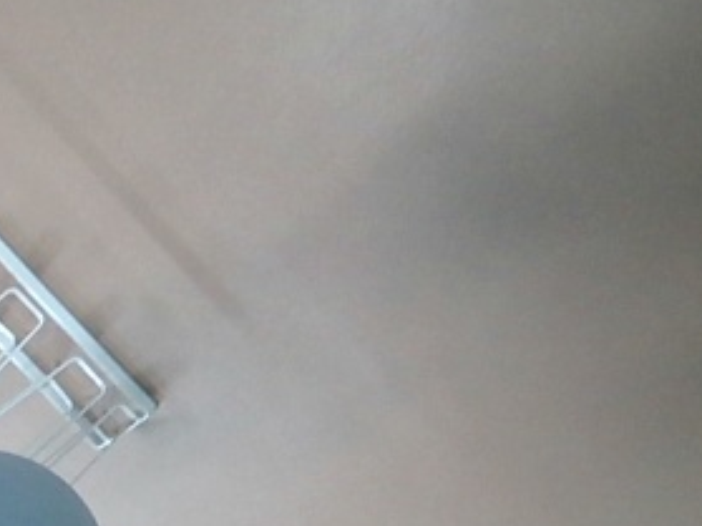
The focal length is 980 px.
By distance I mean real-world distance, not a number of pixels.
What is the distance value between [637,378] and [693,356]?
36 millimetres

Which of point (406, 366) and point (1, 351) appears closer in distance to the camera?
point (406, 366)

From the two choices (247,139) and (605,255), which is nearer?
(605,255)

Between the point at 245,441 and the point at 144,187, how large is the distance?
250mm

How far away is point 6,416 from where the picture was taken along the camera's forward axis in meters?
0.967

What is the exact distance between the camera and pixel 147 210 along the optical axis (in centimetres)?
72.5

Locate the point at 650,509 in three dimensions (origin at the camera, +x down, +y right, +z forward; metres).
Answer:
(0.152, 0.181, 0.621)

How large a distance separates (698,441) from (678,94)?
20.8 centimetres

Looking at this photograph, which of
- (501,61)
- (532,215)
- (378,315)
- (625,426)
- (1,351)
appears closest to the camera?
(501,61)

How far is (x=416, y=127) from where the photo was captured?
55.3 centimetres

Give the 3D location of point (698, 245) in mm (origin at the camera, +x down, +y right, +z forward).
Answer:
(-7, 164, 506)

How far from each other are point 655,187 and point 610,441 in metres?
0.179

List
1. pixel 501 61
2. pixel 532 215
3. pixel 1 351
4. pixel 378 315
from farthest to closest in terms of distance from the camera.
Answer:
pixel 1 351, pixel 378 315, pixel 532 215, pixel 501 61

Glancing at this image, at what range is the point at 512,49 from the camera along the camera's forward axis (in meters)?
0.498

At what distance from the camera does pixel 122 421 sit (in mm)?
902

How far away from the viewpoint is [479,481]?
2.279 feet

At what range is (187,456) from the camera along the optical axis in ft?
2.958

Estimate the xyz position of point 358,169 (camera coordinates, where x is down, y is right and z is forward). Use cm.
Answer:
(-5.4, 0.3, 59.3)

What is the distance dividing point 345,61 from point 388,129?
0.044 m

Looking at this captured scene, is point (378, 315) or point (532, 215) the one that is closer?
point (532, 215)

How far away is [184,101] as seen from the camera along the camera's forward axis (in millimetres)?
640

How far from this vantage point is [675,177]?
0.492 m

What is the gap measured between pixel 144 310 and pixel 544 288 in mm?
362
